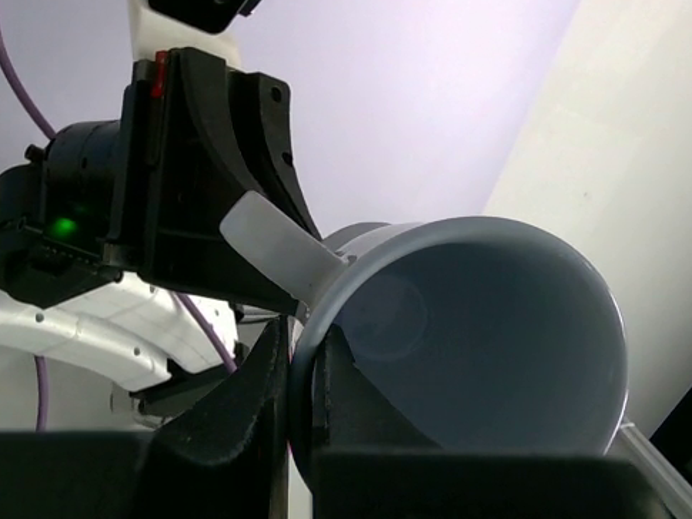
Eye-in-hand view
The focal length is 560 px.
Input: For my depth test, please say which of the spot at pixel x=260, y=39 and the spot at pixel x=679, y=350 is the farther object.
Output: The spot at pixel x=679, y=350.
Input: Say the depth of the spot at pixel x=364, y=74.
Output: 71.9 cm.
Input: Which is the closer of the two, the spot at pixel x=691, y=284 or the spot at pixel x=217, y=241?
Output: The spot at pixel x=217, y=241.
Input: Give me the range from the camera to the spot at pixel x=532, y=368.
Output: 16.3 cm.
Input: Does the spot at pixel x=3, y=83 fall at a range of less than 100 cm from the camera? True or false?
Output: True.
Input: The spot at pixel x=364, y=74 to the spot at pixel x=260, y=39, how far?
Output: 14.5 cm.
Input: Give an estimate of the distance between the spot at pixel x=679, y=350 and the spot at pixel x=217, y=241.
Output: 164.5 cm.
Input: Kindly provide the distance between the spot at pixel x=3, y=83 and the spot at pixel x=532, y=368.
Output: 62.4 cm.
